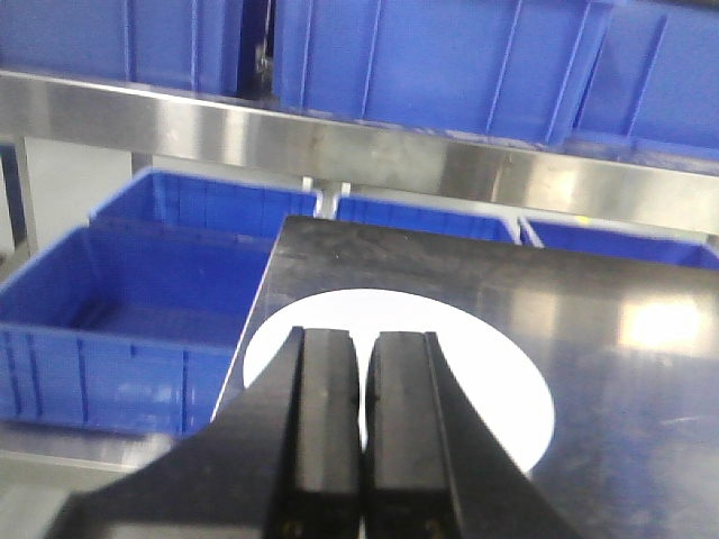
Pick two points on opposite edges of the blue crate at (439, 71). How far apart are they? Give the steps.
Real span ~ 33.0 cm
Edges: (275, 71), (590, 71)
Span in pixels = 590 - 275 = 315 px
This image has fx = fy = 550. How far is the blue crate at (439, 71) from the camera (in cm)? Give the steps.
Depth = focal length * real span / span in pixels = 550 * 33.0 / 315 = 57.6 cm
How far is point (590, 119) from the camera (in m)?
0.694
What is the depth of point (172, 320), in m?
1.110
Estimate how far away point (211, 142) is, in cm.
54.1
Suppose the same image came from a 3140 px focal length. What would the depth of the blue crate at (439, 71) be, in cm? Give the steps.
Depth = focal length * real span / span in pixels = 3140 * 33.0 / 315 = 329.0 cm
